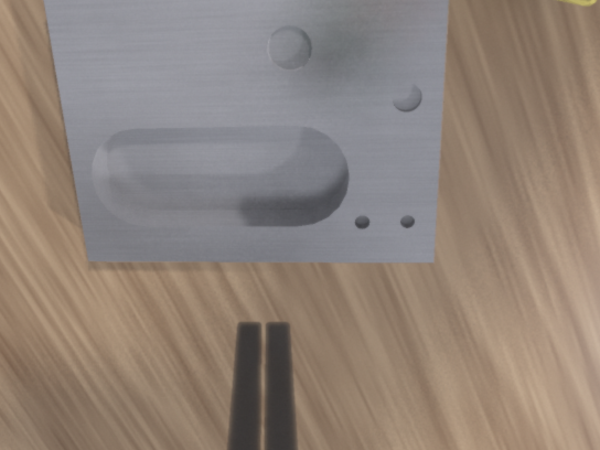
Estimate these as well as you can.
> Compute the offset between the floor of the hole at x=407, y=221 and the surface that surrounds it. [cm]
0.4
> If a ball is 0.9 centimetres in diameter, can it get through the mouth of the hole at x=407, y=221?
no
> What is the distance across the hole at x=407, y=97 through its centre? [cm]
1.1
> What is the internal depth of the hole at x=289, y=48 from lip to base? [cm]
0.3
